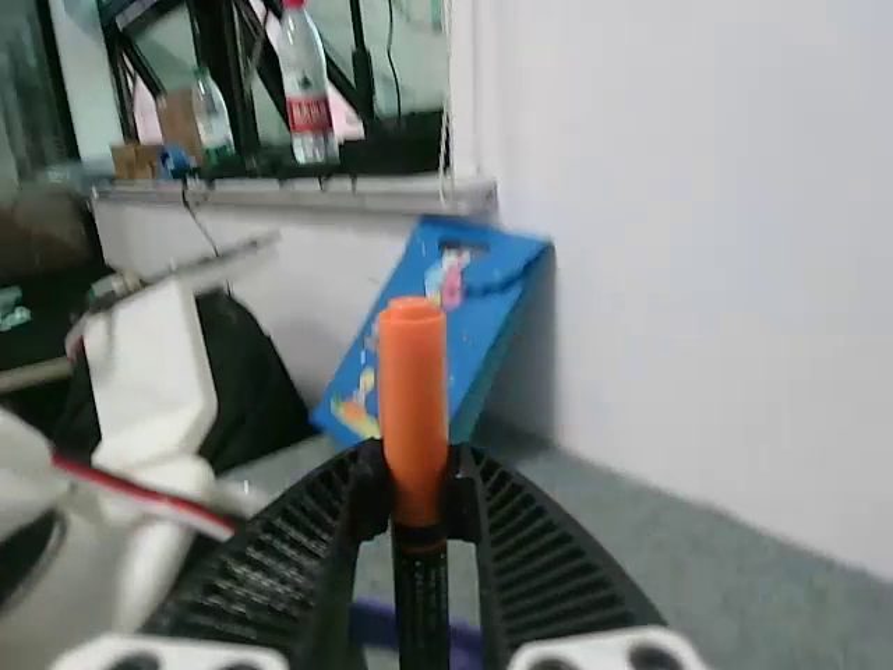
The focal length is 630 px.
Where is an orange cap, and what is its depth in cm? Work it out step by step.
Location: (410, 321)
Edges: (411, 297), (414, 525)
Span in pixels = √((414 - 411)² + (525 - 297)²) = 228 px
Real span ≈ 4.4 cm
Distance from the camera = focal length · real span / span in pixels = 630 · 4.4 / 228 = 12.2 cm
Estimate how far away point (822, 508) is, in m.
0.45
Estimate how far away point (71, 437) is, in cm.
91.9
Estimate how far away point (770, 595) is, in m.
0.42
